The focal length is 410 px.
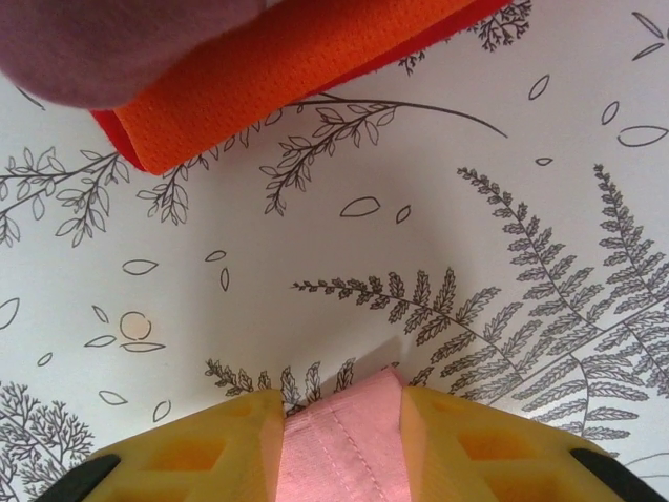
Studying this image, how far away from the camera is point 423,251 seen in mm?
89

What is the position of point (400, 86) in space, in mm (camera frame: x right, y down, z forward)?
(14, -34, 84)

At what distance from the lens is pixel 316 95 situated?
85 millimetres

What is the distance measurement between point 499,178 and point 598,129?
0.88 inches

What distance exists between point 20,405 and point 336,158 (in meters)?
0.10

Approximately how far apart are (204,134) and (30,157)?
0.167 ft

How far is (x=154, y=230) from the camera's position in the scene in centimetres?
9.2

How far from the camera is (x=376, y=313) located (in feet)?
0.30

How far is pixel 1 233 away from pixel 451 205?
0.333ft

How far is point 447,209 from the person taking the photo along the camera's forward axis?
0.09 metres

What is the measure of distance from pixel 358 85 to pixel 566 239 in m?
0.06

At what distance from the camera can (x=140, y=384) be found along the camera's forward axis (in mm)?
98

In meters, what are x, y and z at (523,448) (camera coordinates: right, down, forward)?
(0.031, 0.033, 0.067)

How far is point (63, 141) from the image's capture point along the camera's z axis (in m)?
0.09

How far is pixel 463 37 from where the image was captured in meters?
0.08

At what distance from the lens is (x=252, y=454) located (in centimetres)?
6.5

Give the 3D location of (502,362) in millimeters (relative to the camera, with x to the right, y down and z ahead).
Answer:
(38, 25, 93)

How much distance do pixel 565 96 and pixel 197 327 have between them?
9.4 centimetres
